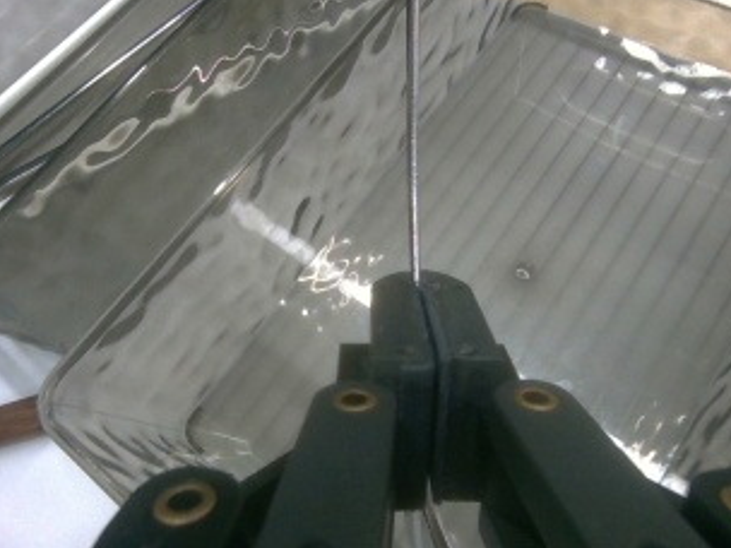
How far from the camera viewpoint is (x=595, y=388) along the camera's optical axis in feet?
0.60

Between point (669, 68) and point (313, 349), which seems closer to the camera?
point (313, 349)

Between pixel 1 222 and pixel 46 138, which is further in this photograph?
pixel 46 138

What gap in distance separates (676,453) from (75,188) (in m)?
0.22

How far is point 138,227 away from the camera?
204 millimetres

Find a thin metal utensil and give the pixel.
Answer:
(412, 135)

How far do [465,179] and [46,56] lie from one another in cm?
23.8

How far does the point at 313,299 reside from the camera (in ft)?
0.70

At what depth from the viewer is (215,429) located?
0.650ft

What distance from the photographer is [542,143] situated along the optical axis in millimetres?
225

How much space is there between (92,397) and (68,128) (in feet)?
0.59

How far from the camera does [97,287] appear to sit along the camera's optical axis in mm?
203

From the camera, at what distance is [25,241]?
6.54 inches

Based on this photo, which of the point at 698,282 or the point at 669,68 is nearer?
the point at 698,282

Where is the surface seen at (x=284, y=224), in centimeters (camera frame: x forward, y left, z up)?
(18.6, 2.8, 1.7)

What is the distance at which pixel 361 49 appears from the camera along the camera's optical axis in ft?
0.55

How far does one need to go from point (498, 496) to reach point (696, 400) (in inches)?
5.56

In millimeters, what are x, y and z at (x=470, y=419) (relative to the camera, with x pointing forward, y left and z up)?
(78, -16, -22)
